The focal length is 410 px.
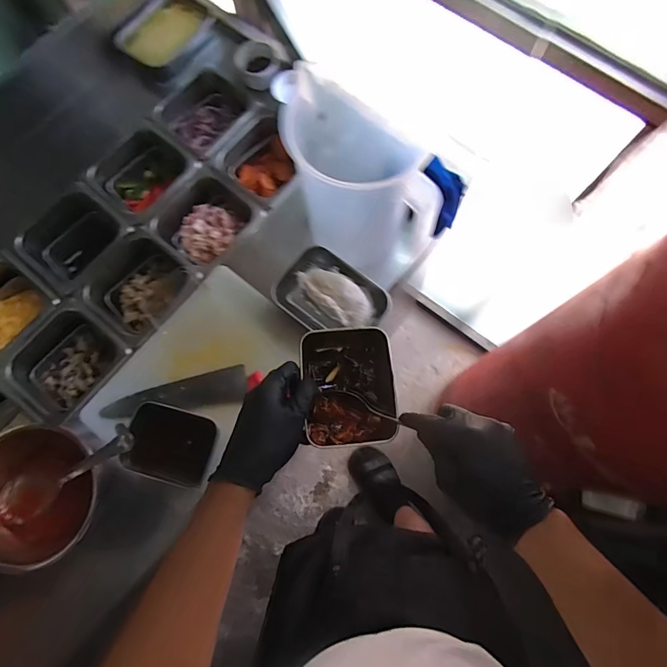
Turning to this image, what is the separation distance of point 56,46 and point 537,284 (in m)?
1.288

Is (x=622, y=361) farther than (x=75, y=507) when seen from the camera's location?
No

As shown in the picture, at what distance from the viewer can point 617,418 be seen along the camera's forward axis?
485mm

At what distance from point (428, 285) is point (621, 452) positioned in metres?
0.975

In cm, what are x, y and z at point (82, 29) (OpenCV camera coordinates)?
(-47.7, -57.8, 80.9)

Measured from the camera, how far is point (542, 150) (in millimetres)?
1130

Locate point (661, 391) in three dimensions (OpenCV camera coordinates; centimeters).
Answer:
(34.6, 6.2, 42.7)

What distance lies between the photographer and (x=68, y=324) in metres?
0.760

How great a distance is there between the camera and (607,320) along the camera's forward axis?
489 mm

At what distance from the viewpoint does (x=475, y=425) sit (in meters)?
0.384

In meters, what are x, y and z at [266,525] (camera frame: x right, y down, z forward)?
(-0.230, 0.661, 1.398)

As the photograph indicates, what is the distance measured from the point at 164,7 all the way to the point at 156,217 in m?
0.424

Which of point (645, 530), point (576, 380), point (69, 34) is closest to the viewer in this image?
point (576, 380)

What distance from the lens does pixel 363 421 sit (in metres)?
0.477

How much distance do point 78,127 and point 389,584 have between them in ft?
3.394

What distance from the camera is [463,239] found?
1.332 metres

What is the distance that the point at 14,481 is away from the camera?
2.047ft

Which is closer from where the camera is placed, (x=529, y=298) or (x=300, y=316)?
(x=300, y=316)

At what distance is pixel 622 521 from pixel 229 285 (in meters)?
1.074

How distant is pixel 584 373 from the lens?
52.7 centimetres

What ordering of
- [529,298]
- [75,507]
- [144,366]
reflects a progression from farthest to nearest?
1. [529,298]
2. [144,366]
3. [75,507]

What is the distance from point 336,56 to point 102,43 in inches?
23.93

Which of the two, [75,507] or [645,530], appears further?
[645,530]
